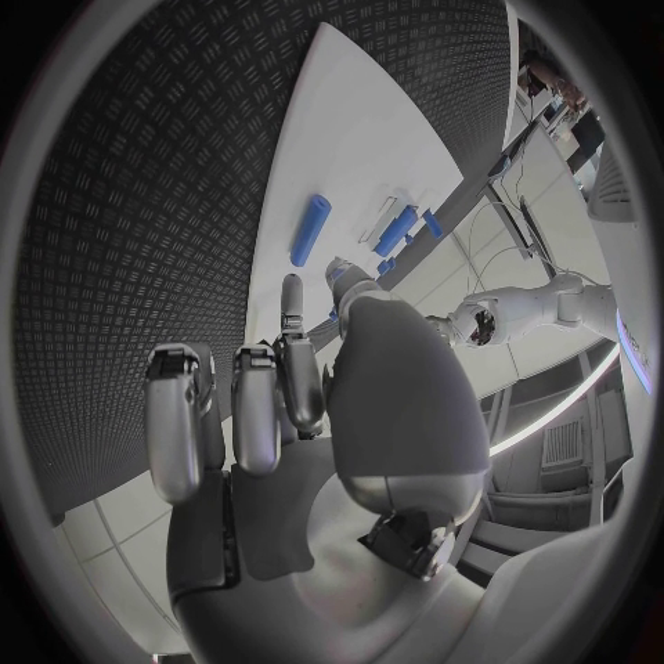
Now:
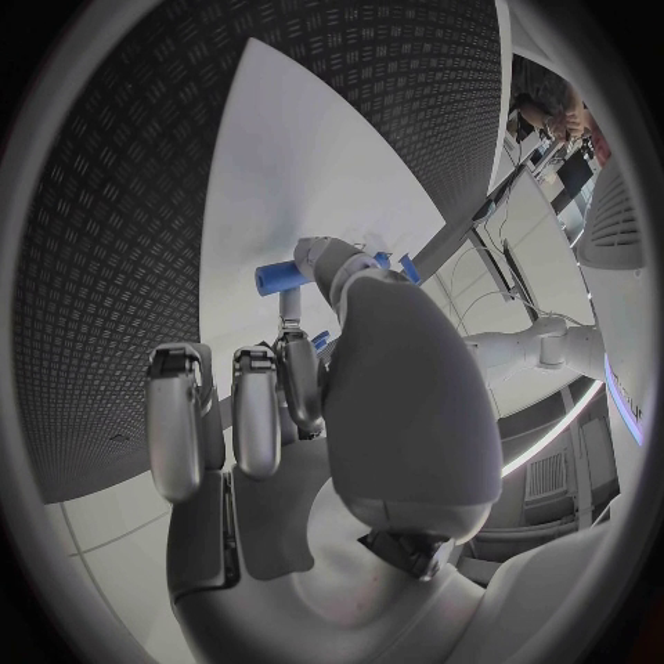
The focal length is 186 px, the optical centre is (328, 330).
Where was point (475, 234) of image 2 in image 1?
[491, 190]
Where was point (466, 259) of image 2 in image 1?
[483, 215]
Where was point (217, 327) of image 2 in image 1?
[264, 282]
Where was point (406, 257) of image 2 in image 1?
[428, 212]
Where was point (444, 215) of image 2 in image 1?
[462, 170]
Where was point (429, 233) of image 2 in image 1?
[448, 188]
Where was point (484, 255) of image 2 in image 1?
[501, 210]
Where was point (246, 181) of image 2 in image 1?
[305, 138]
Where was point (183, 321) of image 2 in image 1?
[233, 279]
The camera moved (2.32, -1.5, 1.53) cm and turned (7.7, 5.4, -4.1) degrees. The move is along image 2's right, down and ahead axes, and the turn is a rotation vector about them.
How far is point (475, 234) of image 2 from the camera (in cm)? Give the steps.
Match in image 1: (491, 190)
Lens distortion: too large to triangulate
Depth ≈ 70.1 cm
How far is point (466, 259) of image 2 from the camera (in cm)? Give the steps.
Match in image 1: (483, 215)
Lens distortion: too large to triangulate
Depth ≈ 118.7 cm
